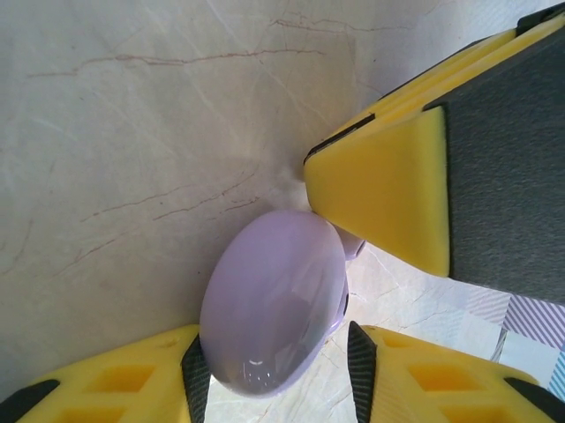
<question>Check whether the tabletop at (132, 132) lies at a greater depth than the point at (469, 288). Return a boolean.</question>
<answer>False</answer>
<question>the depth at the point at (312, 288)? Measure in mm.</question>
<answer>It's about 84 mm away.</answer>
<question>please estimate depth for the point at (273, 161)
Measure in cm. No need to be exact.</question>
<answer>The depth is 10 cm.</answer>
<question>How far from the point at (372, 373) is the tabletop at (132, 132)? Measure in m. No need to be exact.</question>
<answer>Somewhere around 0.07 m.</answer>
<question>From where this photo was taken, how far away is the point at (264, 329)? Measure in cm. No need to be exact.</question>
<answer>Around 7 cm.</answer>
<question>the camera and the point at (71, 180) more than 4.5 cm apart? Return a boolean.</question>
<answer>True</answer>
